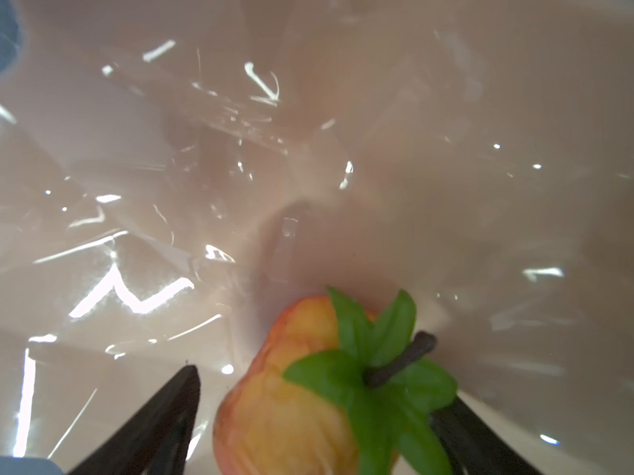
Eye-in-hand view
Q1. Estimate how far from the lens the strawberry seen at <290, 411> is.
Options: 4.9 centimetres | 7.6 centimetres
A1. 7.6 centimetres

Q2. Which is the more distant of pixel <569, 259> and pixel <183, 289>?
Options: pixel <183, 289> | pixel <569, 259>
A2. pixel <183, 289>

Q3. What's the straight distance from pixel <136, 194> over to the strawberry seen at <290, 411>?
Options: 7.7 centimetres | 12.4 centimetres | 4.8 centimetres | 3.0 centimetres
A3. 7.7 centimetres

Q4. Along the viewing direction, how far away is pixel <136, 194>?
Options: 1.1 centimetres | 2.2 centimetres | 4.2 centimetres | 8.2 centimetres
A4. 8.2 centimetres

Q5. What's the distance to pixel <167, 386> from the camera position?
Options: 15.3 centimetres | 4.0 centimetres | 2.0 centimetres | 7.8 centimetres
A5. 7.8 centimetres

